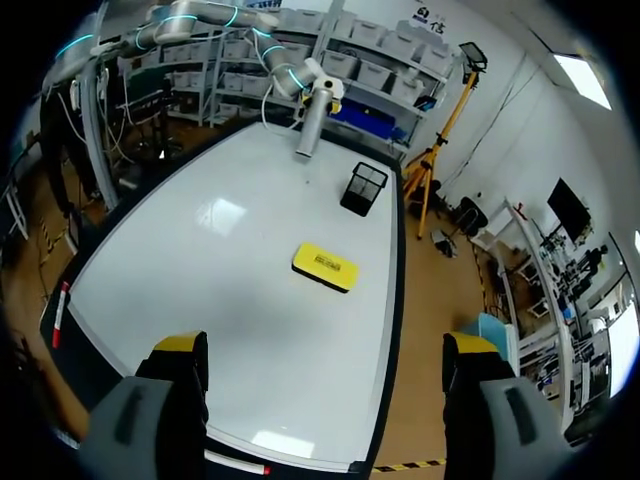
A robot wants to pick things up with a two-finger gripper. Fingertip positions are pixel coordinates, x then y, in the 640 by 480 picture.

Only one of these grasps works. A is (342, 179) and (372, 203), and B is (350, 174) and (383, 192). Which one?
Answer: B

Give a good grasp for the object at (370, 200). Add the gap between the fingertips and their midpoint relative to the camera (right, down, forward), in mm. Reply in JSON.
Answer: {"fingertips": [[349, 175], [383, 192]], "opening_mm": 90, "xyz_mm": [98, -145, 480]}

